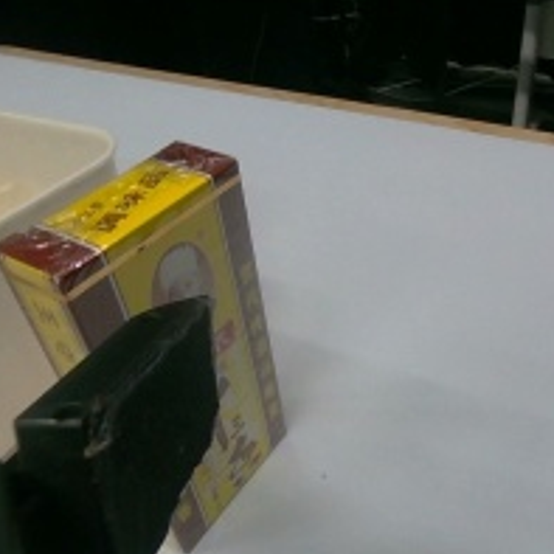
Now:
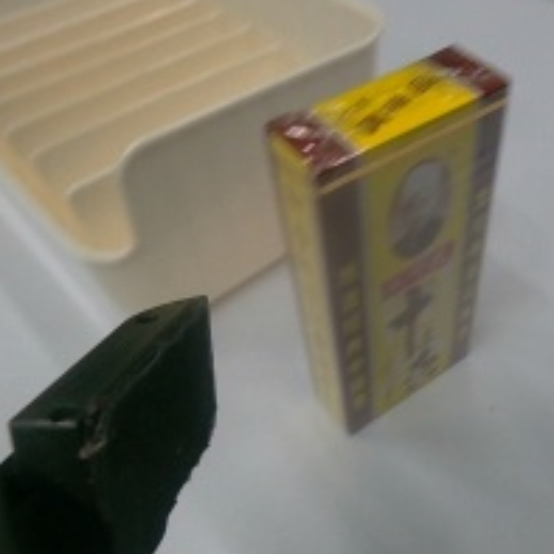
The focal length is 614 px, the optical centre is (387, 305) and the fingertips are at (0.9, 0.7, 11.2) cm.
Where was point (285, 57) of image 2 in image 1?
[17, 193]
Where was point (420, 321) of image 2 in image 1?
[224, 410]
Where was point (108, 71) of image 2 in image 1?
out of view
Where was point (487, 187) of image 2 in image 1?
[249, 261]
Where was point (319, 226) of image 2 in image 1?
[77, 333]
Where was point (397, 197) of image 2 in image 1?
[156, 287]
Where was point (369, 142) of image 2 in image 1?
[110, 238]
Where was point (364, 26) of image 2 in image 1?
[98, 147]
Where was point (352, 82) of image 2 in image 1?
[84, 193]
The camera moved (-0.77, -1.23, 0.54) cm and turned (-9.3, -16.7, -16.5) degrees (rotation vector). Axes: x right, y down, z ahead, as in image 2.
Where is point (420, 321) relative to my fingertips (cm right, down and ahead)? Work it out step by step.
In image 1: (224, 410)
Lens distortion: small
Corrected for the turn = (224, 410) rotated by (9.3, 16.7, 16.5) degrees = (397, 285)
Parallax in y = 285 − 321 = -36 px
Pixels from centre = 285 − 305 = -20 px
Depth = (focal length × move down − pixels from centre × move ahead) / parallax = (614 × (-1.23) − (-20) × 0.54) / (-36) = (-755.22 − (-10.8)) / (-36) = -744.42 / (-36) = 20.7 cm
Right of the camera = (x − centre x) × depth / focal length = (420 − 387) × 20.7 / 614 = 1.1 cm
Down from the camera = (y − centre y) × depth / focal length = (321 − 305) × 20.7 / 614 = 0.5 cm
From the fingertips = (right, down, depth) − fingertips = (1.1, 0.5, 20.7) − (0.9, 0.7, 11.2) = (0.2, -0.2, 9.5) cm
Between the fingers? no
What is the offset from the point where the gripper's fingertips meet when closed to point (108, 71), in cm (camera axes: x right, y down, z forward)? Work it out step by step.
In image 1: out of view, so can't triangulate
Depth ≈ 27.8 cm
Right of the camera = (x − centre x) × depth / focal length = (108 − 387) × 27.8 / 614 = -12.6 cm
Down from the camera = (y − centre y) × depth / focal length = (71 − 305) × 27.8 / 614 = -10.6 cm
From the fingertips = (right, down, depth) − fingertips = (-12.6, -10.6, 27.8) − (0.9, 0.7, 11.2) = (-13.5, -11.3, 16.6) cm
Between the fingers? no
